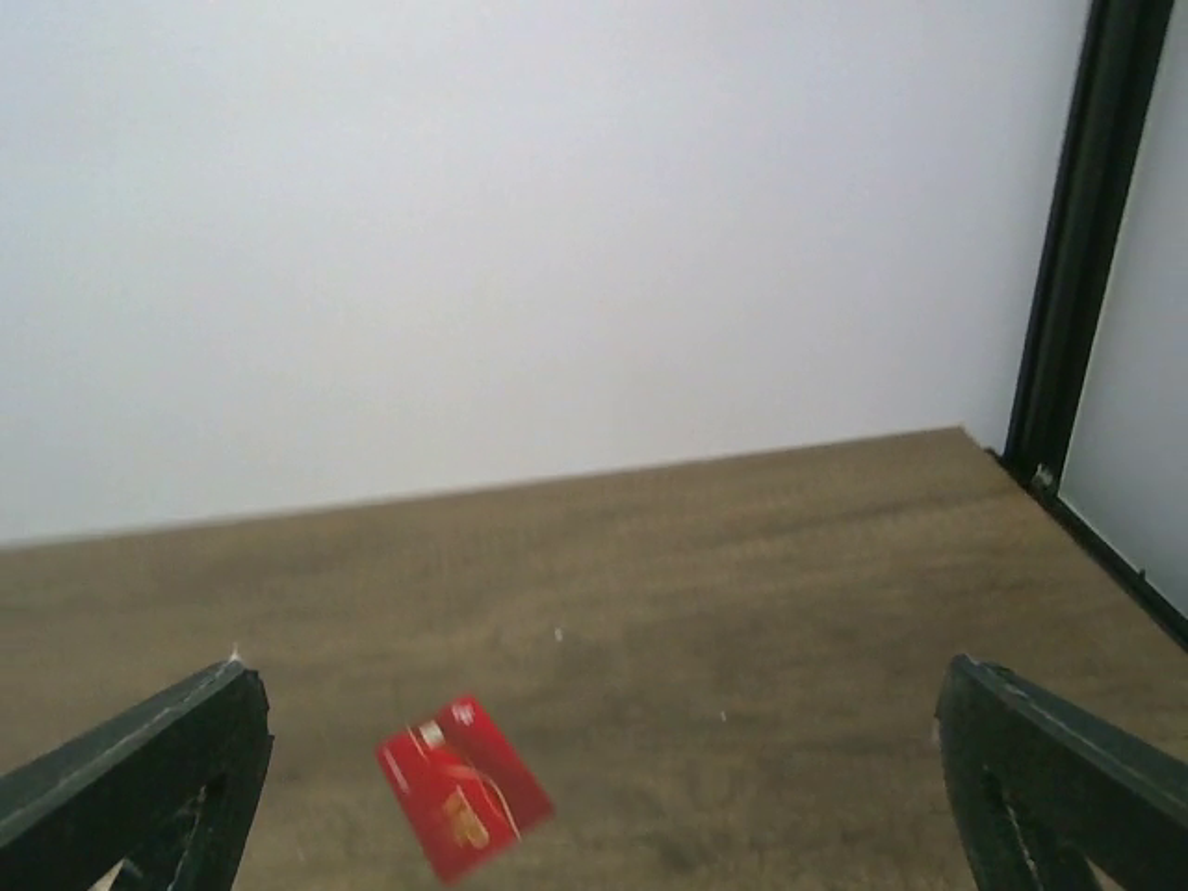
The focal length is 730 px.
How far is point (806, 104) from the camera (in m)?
0.429
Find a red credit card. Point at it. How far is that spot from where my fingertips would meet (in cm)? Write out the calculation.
Where the fingertips would meet: pixel (602, 706), depth: about 9.5 cm
Red credit card: pixel (464, 787), depth: about 32.8 cm
Forward = object depth - fingertip depth = 32.8 - 9.5 = 23.3 cm
Right of the fingertips: about -5.9 cm
Down from the fingertips: about 12.2 cm
Distance = sqrt(forward^2 + right^2 + down^2) = sqrt(23.3^2 + (-5.9)^2 + 12.2^2) = 27.0 cm
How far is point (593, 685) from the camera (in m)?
0.370
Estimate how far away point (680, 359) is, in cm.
51.1
